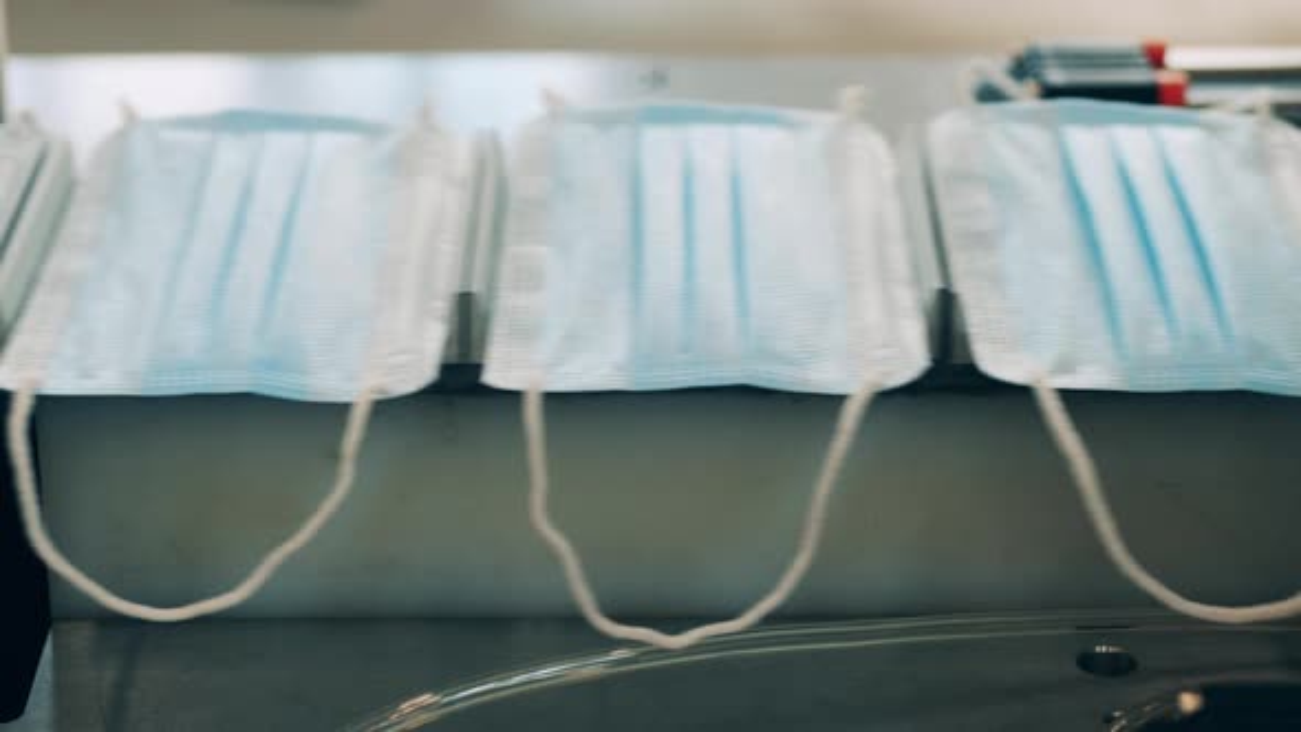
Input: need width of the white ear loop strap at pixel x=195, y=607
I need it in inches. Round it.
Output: 3 inches
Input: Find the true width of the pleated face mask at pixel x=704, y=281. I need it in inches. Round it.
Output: 4 inches
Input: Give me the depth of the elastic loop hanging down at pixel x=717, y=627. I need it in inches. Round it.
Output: 17 inches
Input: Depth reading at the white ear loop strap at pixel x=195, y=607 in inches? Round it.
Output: 17 inches
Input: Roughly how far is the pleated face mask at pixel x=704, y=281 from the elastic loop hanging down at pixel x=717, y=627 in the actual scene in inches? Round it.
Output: 3 inches
